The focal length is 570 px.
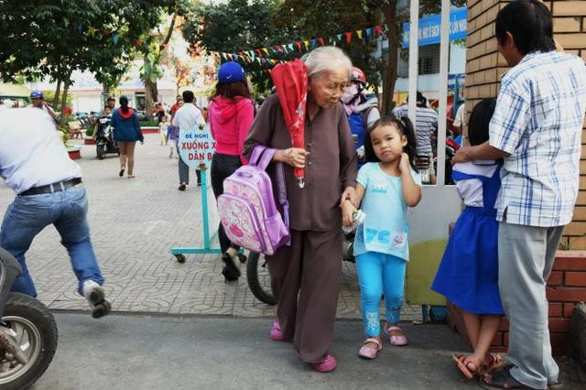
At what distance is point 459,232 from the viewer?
3.10 m

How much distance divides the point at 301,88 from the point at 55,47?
38.4 ft

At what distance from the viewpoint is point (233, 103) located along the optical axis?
4844 millimetres

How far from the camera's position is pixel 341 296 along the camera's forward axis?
15.3ft

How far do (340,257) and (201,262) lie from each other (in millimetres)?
2680

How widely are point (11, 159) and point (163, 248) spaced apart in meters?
2.98

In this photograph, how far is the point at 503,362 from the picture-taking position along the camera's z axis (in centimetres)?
328

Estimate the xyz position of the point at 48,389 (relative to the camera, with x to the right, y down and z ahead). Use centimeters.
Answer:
(-135, 107, 313)

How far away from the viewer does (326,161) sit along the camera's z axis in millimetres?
3250

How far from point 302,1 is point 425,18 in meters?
6.19

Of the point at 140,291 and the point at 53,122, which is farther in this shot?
the point at 140,291

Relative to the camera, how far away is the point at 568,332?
10.8ft

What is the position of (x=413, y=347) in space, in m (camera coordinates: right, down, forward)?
(0.77, 0.98, 3.64)

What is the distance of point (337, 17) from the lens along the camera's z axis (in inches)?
555

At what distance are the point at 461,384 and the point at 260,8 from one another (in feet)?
96.0

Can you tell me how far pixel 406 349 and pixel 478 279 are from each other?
822mm

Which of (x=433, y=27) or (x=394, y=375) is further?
(x=433, y=27)

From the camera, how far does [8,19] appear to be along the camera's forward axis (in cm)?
1212

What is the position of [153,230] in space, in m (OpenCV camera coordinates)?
(-1.79, 0.45, 7.25)

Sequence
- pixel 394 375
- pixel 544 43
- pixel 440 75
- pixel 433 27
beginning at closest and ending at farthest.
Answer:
pixel 544 43, pixel 394 375, pixel 440 75, pixel 433 27

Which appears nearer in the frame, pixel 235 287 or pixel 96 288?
pixel 96 288

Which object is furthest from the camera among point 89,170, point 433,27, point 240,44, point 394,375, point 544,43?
point 240,44

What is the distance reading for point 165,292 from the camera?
4762 millimetres
